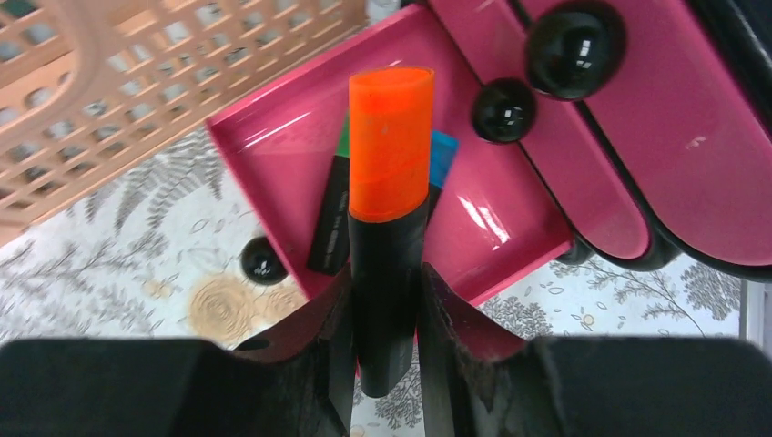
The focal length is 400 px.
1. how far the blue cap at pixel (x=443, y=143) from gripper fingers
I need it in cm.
12.2 cm
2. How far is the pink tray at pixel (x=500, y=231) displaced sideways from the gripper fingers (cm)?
Right by 7.5 cm
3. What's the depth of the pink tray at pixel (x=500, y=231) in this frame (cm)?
26.4 cm
